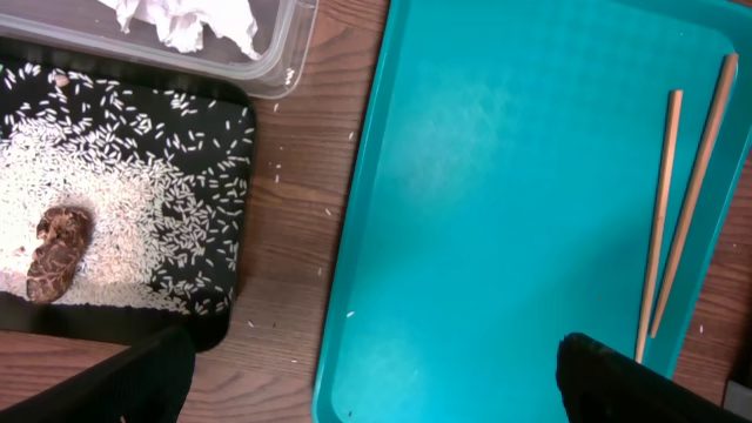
Question: how much do we translate the arm in the plane normal to the approach direction to target the white napkin located at <228, 19>
Options: 94 mm left and 77 mm down | 94 mm left and 77 mm up | 94 mm right and 77 mm down | 94 mm right and 77 mm up
Answer: 94 mm left and 77 mm up

Question: How far does the TCP still need to travel forward to reach the level of the white napkin located at <228, 19>?
Options: 2099 mm | 438 mm | 959 mm | 200 mm
Answer: 200 mm

